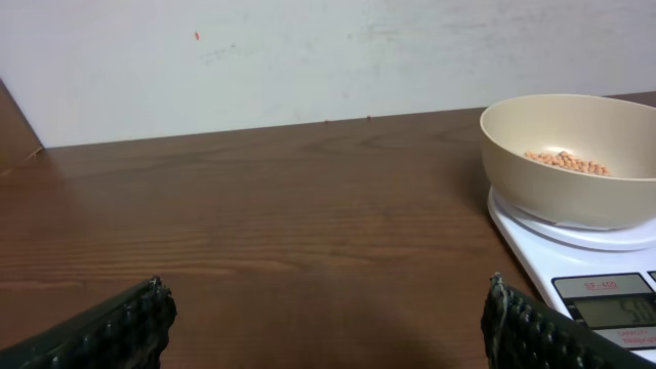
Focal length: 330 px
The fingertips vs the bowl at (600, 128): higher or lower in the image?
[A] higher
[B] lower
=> B
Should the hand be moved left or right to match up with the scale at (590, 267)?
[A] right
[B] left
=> A
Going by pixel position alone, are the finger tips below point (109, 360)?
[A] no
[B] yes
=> A
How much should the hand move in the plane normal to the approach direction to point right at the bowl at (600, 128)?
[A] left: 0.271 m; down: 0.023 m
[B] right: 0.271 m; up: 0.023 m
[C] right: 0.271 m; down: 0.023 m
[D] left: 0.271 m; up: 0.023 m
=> C
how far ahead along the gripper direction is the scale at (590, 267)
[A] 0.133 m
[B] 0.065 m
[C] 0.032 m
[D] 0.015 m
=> A
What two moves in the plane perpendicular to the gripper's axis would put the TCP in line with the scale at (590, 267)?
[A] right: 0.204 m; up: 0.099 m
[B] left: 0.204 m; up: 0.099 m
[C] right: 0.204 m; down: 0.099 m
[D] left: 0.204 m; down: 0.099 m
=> C
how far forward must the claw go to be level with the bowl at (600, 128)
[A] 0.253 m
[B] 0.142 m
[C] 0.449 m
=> A
